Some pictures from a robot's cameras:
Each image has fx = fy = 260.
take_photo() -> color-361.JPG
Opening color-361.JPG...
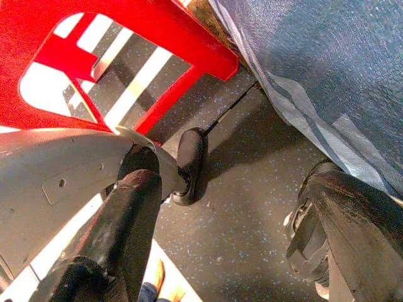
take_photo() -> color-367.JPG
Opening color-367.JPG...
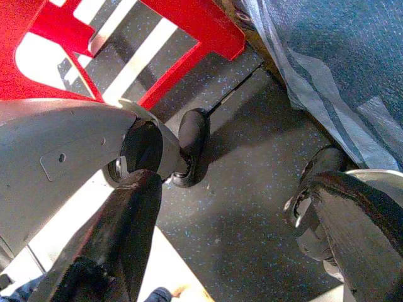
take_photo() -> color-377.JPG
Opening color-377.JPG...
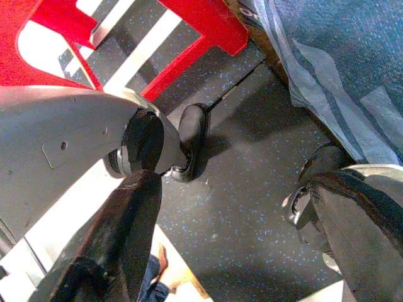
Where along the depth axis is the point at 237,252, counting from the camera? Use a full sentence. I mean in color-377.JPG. From the lens, the point at 237,252 is about 65.6 centimeters away.
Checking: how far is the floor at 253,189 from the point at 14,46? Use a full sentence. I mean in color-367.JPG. The estimated distance from the point at 14,46 to the floor at 253,189 is 52.1 centimeters.
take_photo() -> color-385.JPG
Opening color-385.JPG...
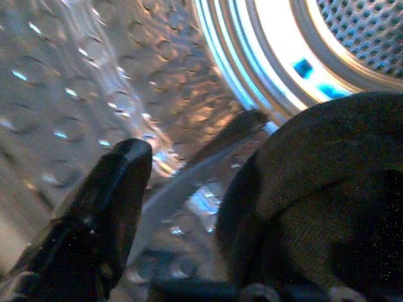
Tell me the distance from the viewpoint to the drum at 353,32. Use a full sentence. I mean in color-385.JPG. The photo places the drum at 353,32 at a depth of 36.0 centimeters.
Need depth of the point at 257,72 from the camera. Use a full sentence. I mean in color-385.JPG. The point at 257,72 sits 40.7 centimeters from the camera.
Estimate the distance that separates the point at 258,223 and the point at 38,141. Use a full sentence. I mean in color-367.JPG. The Euclidean distance from the point at 258,223 to the point at 38,141 measures 55.9 centimeters.
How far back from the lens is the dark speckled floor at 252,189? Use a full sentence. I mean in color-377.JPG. Relative to the camera, the dark speckled floor at 252,189 sits at a depth of 62.1 centimeters.
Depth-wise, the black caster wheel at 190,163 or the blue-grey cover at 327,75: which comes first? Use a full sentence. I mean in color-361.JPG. Of the black caster wheel at 190,163 and the blue-grey cover at 327,75, the camera is closer to the blue-grey cover.
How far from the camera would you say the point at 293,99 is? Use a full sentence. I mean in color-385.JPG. The distance between the camera and the point at 293,99 comes out to 40.5 centimeters.
